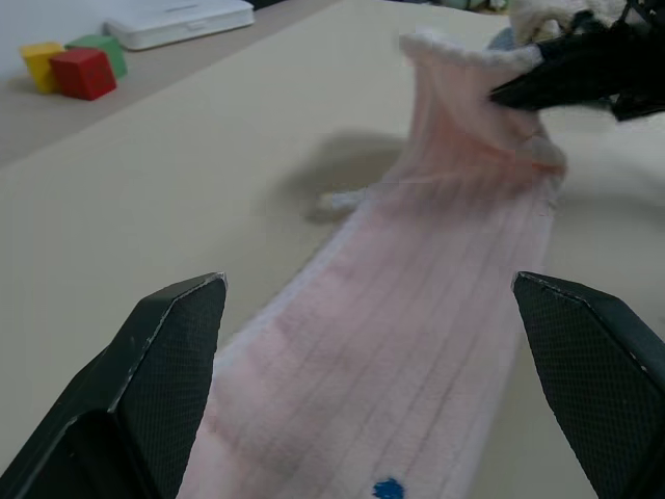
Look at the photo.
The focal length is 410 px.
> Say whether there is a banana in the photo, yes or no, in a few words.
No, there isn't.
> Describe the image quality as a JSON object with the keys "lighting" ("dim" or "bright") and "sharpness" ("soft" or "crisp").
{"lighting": "dim", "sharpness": "soft"}
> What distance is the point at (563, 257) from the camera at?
Around 246 millimetres
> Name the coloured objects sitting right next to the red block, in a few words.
The yellow and green blocks.
